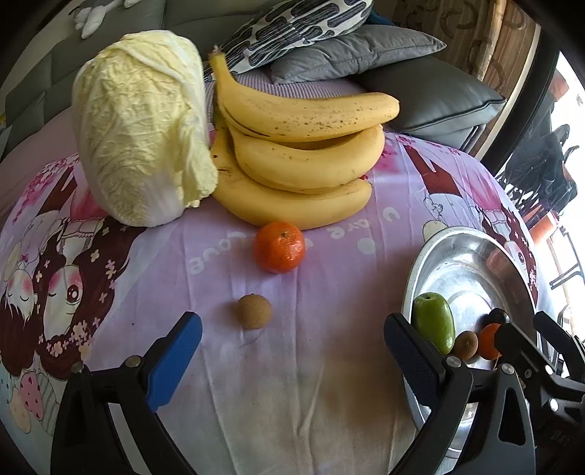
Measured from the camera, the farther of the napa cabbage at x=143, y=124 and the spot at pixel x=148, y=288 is the spot at pixel x=148, y=288.
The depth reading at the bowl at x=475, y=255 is 0.196 m.
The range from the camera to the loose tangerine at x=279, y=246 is 0.161 m.
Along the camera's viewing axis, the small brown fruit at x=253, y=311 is 0.145 m out.
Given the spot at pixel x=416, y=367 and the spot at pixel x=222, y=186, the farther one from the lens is the spot at pixel x=222, y=186.
